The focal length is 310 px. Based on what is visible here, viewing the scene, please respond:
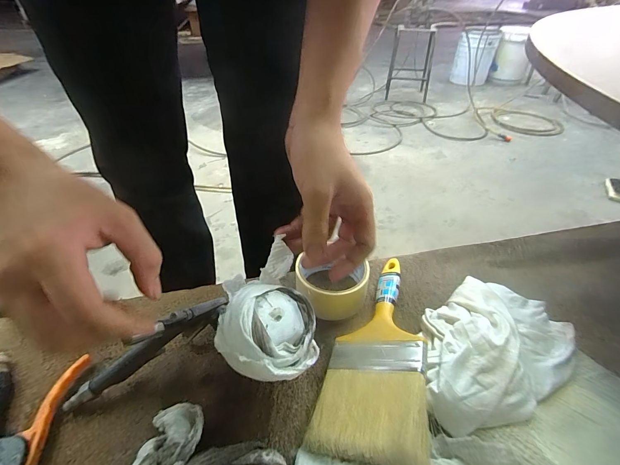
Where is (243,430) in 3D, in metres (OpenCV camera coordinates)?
(-0.059, 0.178, 0.279)

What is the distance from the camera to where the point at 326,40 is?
0.281 meters

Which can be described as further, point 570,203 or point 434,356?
point 570,203

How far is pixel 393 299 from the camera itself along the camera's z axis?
0.359 metres

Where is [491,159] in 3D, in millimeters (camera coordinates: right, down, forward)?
(891, -361, 1523)

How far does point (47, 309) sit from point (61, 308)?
1.0 cm

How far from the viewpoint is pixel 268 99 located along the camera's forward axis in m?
0.429

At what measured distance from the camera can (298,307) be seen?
0.902ft

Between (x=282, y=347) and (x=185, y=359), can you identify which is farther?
(x=185, y=359)

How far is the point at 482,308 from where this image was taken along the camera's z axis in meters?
0.323

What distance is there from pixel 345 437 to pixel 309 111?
0.268 metres

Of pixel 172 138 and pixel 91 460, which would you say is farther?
pixel 172 138

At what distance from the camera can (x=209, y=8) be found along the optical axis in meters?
0.395

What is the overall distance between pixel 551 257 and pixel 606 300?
0.082m

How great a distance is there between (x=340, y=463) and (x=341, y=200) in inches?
8.36

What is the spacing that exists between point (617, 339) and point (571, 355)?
103mm

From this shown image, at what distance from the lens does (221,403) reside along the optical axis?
297mm

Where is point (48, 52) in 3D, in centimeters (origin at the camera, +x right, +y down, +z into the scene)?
(-31.1, -21.4, 37.0)

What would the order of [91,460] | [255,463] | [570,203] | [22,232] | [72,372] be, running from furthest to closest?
[570,203] > [72,372] > [91,460] > [255,463] > [22,232]

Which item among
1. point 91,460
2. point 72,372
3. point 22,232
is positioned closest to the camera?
point 22,232

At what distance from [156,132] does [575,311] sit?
1.968 feet

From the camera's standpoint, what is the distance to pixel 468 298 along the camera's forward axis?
0.342 m

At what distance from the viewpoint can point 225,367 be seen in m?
0.325
